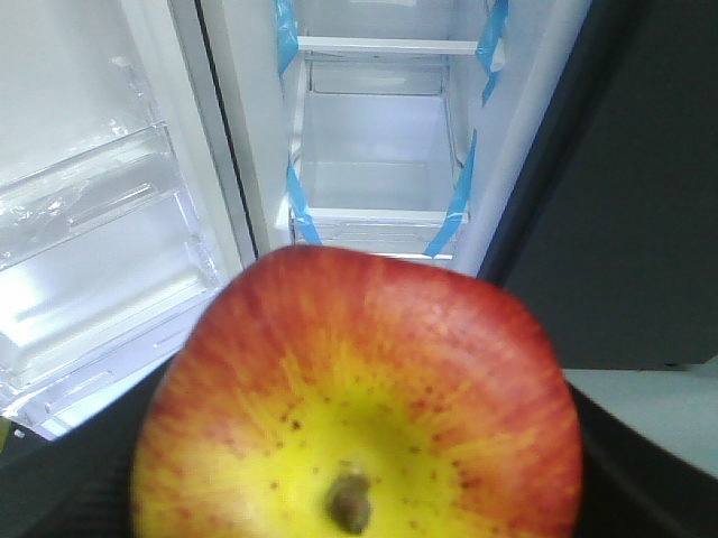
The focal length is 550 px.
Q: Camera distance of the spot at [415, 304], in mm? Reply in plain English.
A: About 83 mm from the camera.
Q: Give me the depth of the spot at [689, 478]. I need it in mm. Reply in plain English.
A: Looks like 73 mm.
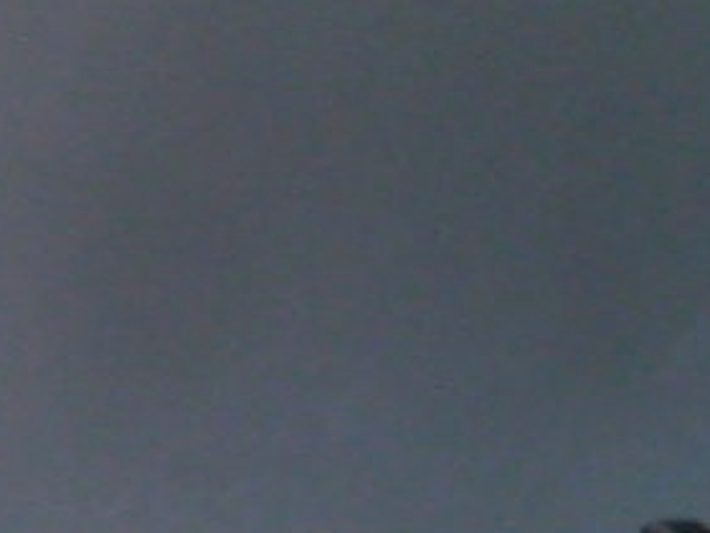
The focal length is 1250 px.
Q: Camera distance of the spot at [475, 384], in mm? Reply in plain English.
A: About 178 mm from the camera.
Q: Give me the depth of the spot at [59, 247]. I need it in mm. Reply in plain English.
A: Looks like 176 mm.
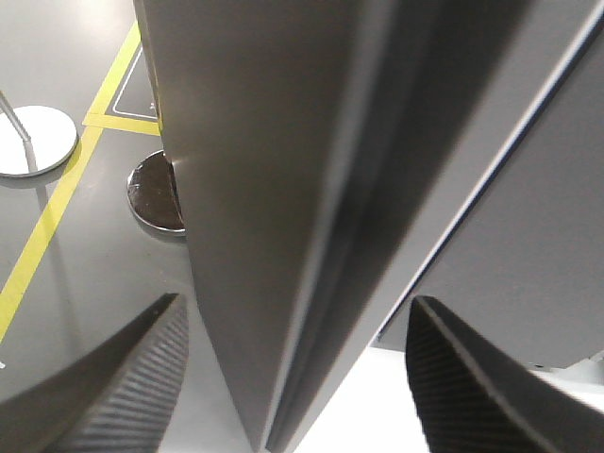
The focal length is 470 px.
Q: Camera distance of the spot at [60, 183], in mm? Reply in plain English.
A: About 1394 mm from the camera.
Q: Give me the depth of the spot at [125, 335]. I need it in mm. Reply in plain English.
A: Looks like 91 mm.
